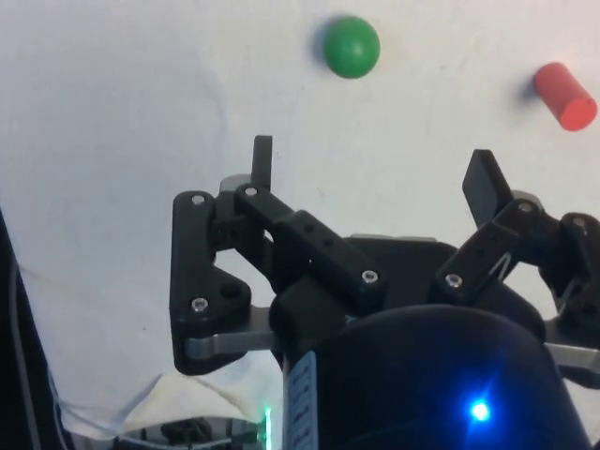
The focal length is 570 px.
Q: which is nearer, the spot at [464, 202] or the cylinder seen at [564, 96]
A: cylinder seen at [564, 96]
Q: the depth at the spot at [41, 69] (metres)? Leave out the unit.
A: 0.452
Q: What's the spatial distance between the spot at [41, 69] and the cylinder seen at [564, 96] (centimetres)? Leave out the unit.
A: 40.6
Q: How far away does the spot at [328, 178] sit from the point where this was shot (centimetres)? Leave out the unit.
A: 53.5
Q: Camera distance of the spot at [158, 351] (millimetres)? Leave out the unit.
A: 694
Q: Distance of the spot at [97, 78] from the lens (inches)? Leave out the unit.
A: 18.1
